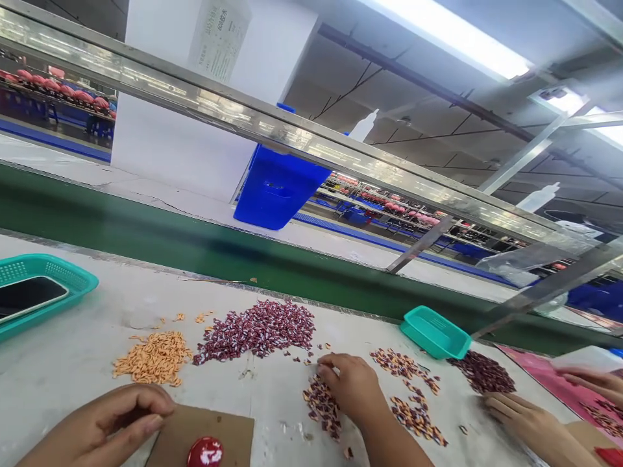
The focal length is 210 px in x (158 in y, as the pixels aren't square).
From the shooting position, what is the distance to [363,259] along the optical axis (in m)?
1.20

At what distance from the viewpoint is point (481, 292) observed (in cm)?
171.6

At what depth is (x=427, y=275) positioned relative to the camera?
1472 millimetres

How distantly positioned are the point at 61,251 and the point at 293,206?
796 millimetres

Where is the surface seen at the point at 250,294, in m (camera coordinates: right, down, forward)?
(-0.156, 0.208, 0.507)

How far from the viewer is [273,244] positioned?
0.86 meters

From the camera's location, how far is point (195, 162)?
93.6cm

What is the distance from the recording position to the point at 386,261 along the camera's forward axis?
1.32 meters

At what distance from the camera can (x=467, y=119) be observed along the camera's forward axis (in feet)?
18.77

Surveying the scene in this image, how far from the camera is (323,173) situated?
911 millimetres

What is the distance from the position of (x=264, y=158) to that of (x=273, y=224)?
0.39m

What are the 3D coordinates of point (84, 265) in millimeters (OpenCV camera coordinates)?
(-478, 90, 346)

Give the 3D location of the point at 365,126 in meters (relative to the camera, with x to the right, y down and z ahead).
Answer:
(0.103, -0.283, 0.445)

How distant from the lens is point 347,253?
1178mm

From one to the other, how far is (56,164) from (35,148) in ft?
1.01

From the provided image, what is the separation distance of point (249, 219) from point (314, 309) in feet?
1.99
